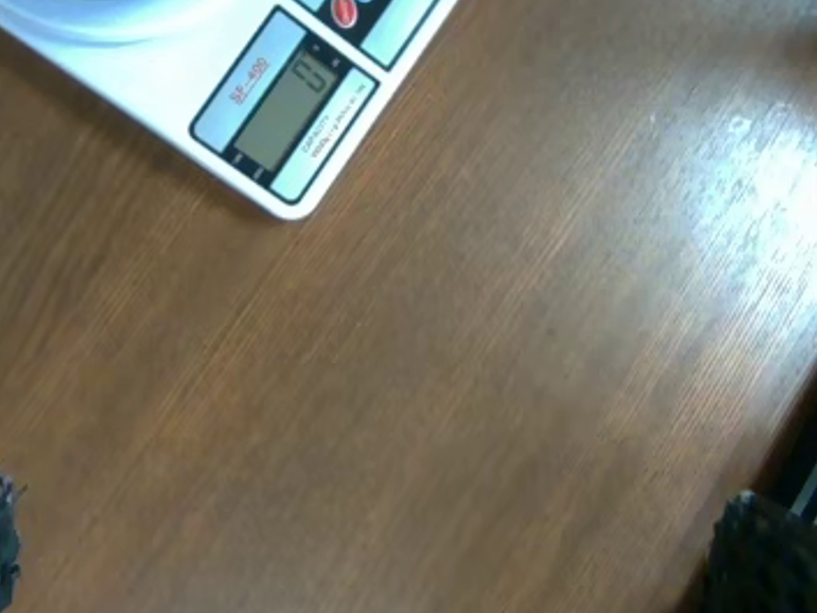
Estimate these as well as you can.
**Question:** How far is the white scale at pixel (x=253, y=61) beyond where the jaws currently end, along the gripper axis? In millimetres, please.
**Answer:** The white scale is 253 mm ahead.

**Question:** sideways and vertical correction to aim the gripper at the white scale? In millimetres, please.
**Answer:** 52 mm left and 9 mm up should do it.

